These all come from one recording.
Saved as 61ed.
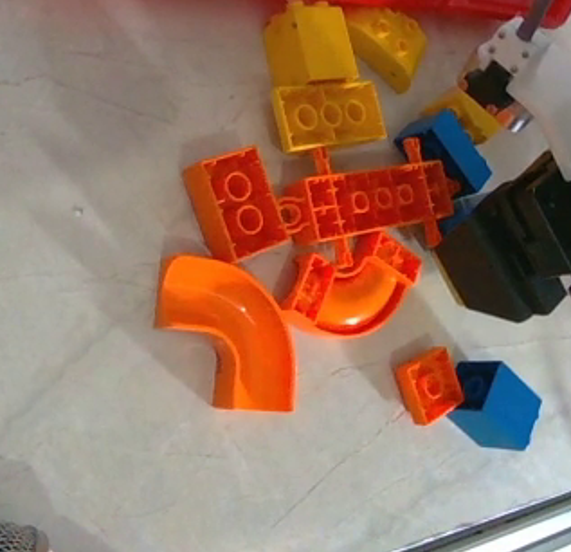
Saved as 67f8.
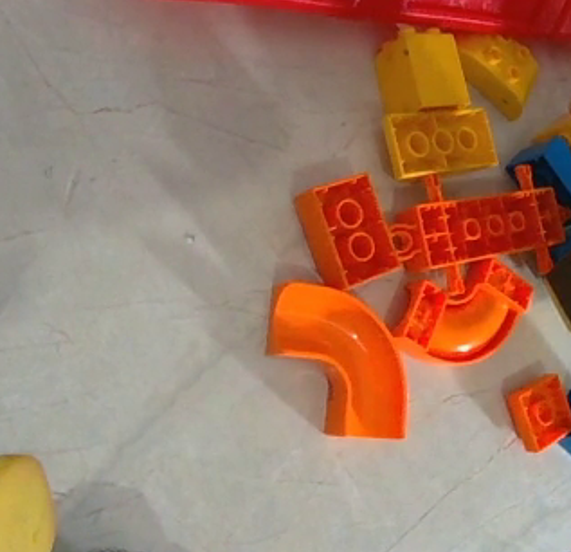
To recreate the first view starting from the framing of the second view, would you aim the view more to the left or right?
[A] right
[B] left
[A] right
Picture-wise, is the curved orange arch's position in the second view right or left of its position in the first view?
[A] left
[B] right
[B] right
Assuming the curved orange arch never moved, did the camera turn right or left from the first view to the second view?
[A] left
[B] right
[A] left
